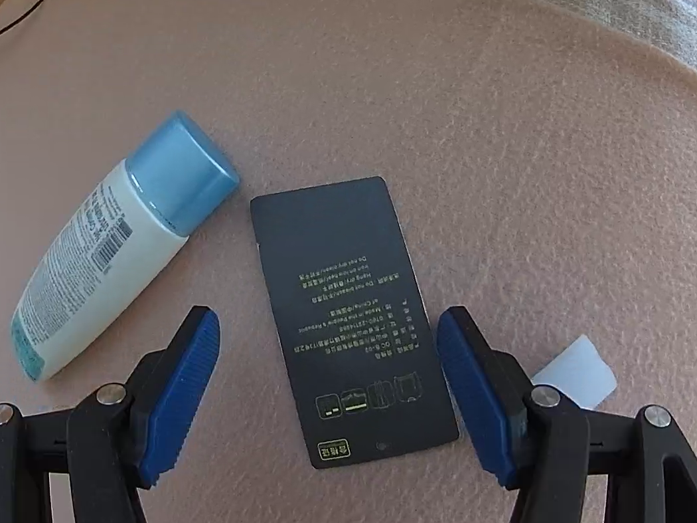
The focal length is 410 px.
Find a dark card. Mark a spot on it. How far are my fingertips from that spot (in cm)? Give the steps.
Where the fingertips would meet: at (330, 320), depth ≈ 12.9 cm
Dark card: at (370, 392), depth ≈ 12.1 cm
Ahead = object depth - fingertip depth = 12.1 - 12.9 = -0.8 cm
Right of the fingertips ≈ 1.3 cm
Down from the fingertips ≈ 2.2 cm
Straight-line distance = √(ahead² + right² + down²) = √((-0.8)² + 1.3² + 2.2²) = 2.7 cm
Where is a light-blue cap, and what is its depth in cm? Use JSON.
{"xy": [182, 176], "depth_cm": 13.6}
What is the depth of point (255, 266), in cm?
14.6
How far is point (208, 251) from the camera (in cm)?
15.3
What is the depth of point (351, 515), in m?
0.11
